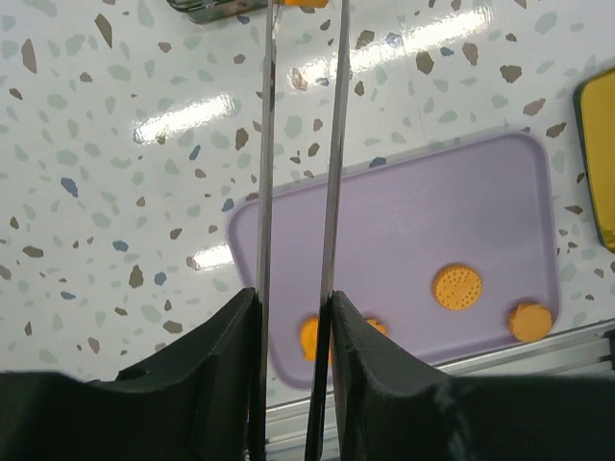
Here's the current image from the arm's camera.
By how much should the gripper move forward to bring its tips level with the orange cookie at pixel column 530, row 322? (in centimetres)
The orange cookie at pixel column 530, row 322 is 10.3 centimetres ahead.
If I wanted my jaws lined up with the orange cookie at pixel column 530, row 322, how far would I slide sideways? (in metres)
It's 0.231 metres to the right.
